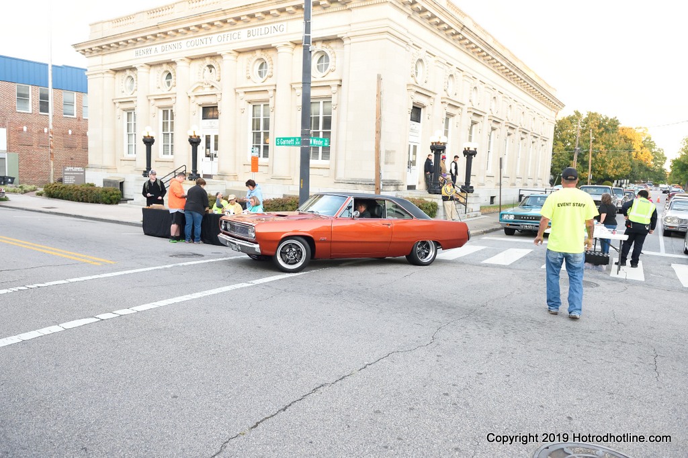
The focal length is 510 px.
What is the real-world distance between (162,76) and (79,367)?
28552 mm

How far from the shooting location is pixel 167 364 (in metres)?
4.66

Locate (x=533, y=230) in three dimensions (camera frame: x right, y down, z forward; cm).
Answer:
(626, 3, 1692)

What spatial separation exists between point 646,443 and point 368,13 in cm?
2083

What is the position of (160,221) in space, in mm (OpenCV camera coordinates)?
(-5102, -196, 14195)

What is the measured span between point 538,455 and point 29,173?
4987 centimetres

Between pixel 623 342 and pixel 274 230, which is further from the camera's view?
pixel 274 230

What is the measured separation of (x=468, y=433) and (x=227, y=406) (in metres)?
1.78

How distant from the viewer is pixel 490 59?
104ft

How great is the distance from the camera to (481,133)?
32031mm

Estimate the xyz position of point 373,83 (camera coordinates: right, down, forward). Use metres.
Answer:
(1.23, -6.13, 21.55)

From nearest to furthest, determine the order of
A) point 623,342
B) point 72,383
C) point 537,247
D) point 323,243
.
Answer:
point 72,383 → point 623,342 → point 323,243 → point 537,247

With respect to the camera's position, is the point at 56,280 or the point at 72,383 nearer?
the point at 72,383

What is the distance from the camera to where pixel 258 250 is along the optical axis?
9.19 metres

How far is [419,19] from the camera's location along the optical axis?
23562 mm

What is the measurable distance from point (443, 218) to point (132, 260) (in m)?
14.0

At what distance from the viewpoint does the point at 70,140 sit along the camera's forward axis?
4656 centimetres

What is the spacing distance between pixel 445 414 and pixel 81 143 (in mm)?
51261

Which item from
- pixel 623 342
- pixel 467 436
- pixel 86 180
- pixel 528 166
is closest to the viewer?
pixel 467 436

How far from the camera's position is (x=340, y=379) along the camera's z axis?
4.45 meters

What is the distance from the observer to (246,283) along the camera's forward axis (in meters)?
8.26

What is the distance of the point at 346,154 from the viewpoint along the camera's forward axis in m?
22.4

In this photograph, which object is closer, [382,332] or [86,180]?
[382,332]
